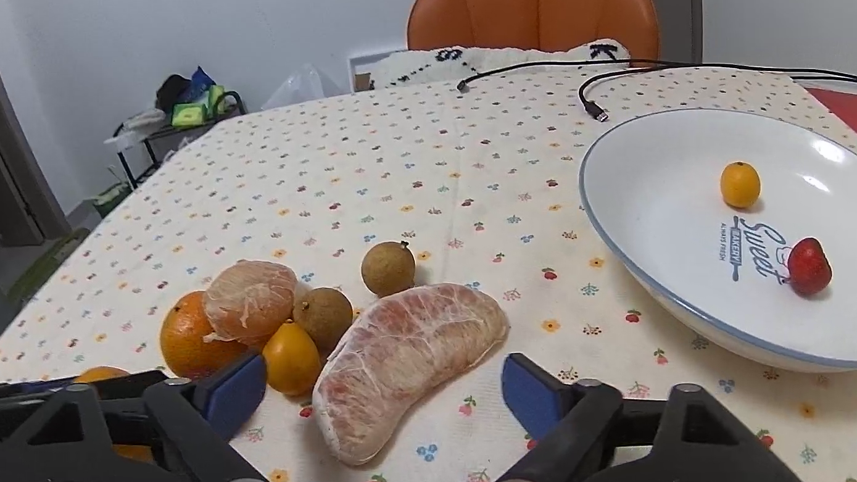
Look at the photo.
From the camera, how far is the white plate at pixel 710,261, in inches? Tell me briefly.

Its depth is about 7 inches.

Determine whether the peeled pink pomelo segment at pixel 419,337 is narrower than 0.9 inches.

No

